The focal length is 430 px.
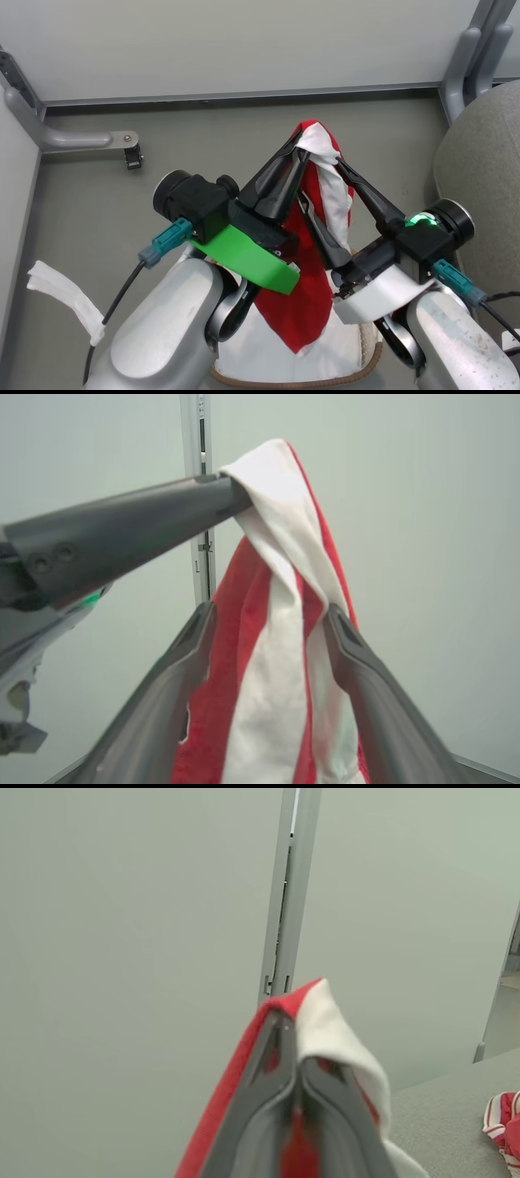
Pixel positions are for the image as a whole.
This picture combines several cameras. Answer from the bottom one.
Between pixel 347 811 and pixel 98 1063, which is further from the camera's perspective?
pixel 347 811

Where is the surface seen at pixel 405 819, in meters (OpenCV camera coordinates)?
(0.312, -0.351, 0.902)

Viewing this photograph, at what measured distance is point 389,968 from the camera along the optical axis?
1006 mm

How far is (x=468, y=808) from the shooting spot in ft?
3.377

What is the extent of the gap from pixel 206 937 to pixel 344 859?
0.329 meters

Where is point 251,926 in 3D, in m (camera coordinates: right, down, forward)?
(-0.012, -0.098, 0.740)

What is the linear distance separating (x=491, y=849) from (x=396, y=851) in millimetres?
419

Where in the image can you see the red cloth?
(297, 1168)

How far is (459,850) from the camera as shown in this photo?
3.447 ft

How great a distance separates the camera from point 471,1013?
132.1 cm

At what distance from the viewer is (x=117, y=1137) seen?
68.1 cm

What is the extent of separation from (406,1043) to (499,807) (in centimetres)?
68.1

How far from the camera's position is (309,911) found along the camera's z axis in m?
0.813

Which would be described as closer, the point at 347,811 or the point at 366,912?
the point at 347,811

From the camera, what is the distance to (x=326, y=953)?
870mm

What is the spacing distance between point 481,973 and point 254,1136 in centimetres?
140.7

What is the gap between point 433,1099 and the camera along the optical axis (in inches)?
26.41

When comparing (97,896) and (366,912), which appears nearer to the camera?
(97,896)
